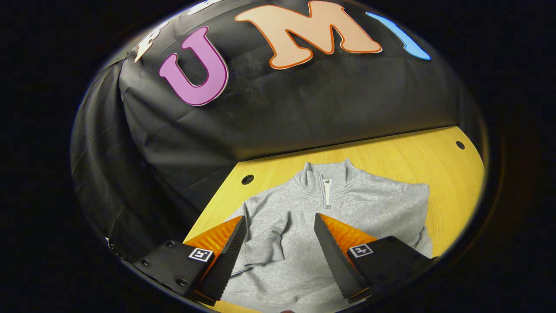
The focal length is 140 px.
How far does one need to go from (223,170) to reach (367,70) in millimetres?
741

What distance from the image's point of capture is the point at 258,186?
0.47m

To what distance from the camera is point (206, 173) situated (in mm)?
630

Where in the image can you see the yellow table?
[451, 173]

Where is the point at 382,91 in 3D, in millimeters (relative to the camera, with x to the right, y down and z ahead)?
(316, -237, 280)

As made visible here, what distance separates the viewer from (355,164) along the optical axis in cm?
37.1

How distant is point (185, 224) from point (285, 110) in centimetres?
101.3

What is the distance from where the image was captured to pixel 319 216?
0.442ft

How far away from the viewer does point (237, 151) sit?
0.56 metres

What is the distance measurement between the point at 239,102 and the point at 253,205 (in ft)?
1.19

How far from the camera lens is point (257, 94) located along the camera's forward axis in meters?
0.38

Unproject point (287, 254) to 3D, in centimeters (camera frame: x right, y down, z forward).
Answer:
(1.7, 21.1, 21.3)

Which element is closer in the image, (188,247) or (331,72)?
(188,247)

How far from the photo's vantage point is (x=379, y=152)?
35.9cm

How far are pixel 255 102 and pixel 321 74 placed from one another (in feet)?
0.74

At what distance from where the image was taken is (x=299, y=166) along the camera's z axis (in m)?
0.47

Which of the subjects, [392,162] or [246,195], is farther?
[246,195]
